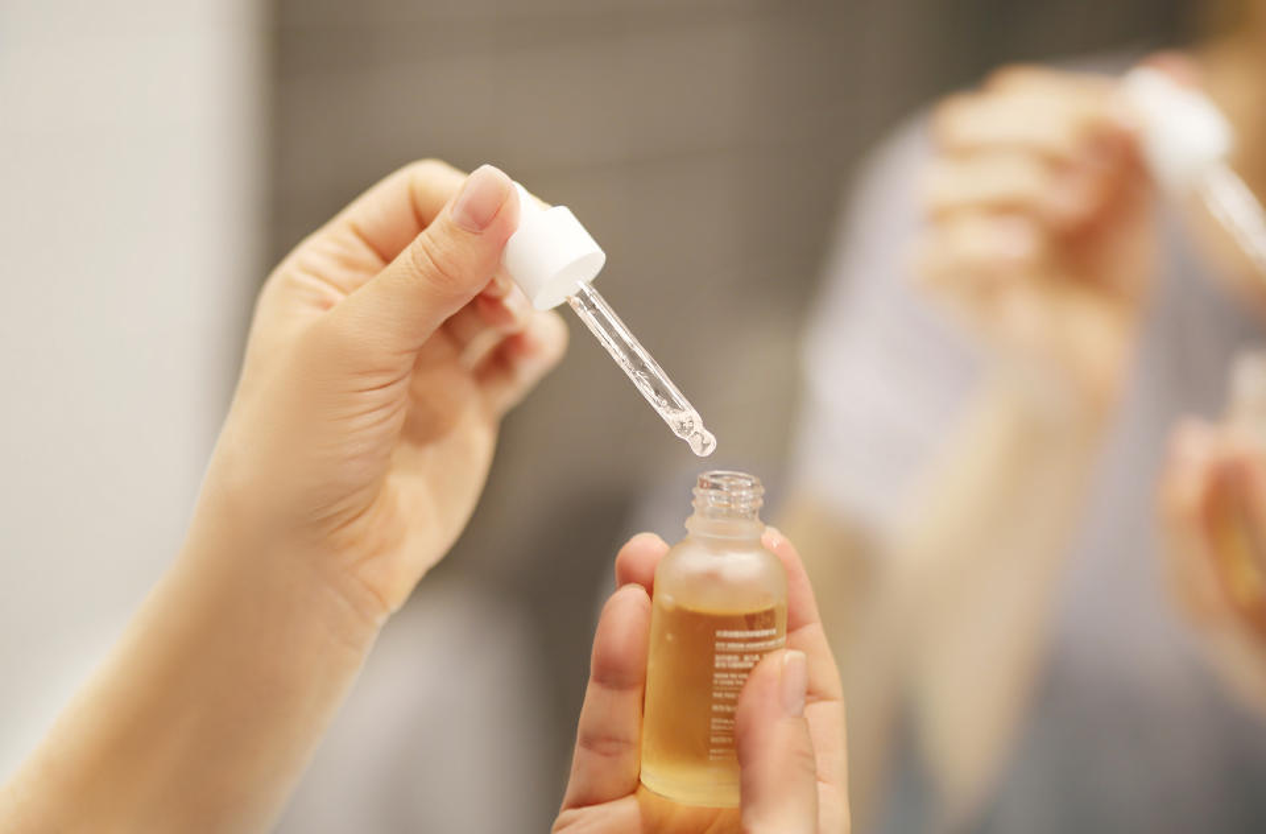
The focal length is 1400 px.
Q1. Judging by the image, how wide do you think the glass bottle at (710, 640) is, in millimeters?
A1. Approx. 30 millimeters

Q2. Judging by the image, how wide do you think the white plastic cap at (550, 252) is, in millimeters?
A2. Approx. 21 millimeters

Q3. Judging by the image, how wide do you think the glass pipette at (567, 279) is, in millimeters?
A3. Approx. 7 millimeters

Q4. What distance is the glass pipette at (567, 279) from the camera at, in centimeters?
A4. Approx. 32.6 centimeters

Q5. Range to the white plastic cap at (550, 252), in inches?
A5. Approx. 12.6 inches

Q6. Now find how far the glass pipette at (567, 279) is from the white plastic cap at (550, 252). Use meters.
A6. Approx. 0.009 meters

